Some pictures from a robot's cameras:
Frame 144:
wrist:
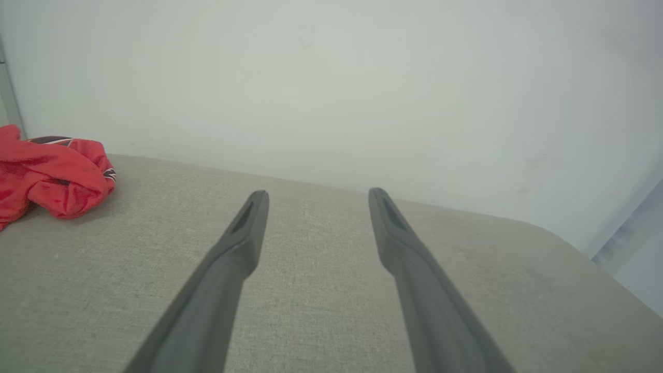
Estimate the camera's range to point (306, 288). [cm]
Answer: 27
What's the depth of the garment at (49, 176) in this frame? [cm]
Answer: 27
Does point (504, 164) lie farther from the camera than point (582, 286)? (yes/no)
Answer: yes
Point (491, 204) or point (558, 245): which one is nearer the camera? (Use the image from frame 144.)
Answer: point (558, 245)
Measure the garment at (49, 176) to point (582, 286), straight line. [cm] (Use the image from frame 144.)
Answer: 77
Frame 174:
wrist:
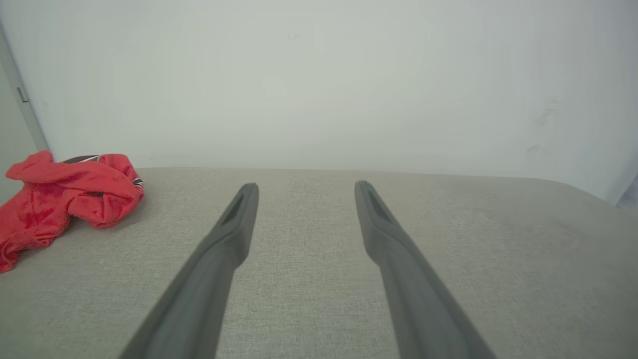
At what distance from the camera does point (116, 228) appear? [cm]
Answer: 30
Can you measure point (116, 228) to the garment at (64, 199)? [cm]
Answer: 7
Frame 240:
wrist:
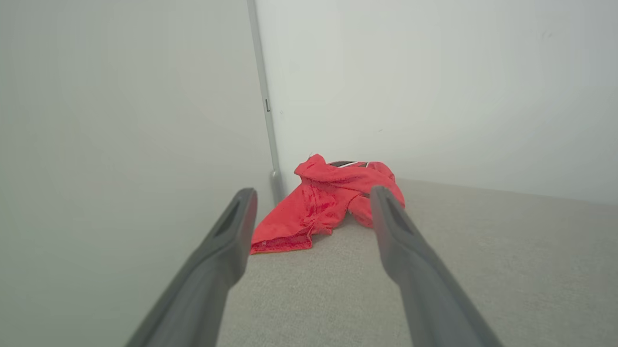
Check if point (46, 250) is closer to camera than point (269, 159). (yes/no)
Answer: yes
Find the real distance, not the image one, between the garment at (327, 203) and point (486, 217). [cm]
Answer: 22
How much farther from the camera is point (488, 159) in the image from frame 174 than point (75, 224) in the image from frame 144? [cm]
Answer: 46
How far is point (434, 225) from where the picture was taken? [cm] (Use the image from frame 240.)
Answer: 38
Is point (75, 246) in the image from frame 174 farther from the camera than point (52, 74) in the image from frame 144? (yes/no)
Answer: no
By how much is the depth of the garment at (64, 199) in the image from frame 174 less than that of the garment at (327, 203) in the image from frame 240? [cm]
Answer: 15
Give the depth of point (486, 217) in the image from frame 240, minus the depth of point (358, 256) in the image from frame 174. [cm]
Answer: 9
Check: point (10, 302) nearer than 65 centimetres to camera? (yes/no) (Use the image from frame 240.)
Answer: yes
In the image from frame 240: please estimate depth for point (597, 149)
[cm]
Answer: 52
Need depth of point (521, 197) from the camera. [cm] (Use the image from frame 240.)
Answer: 41
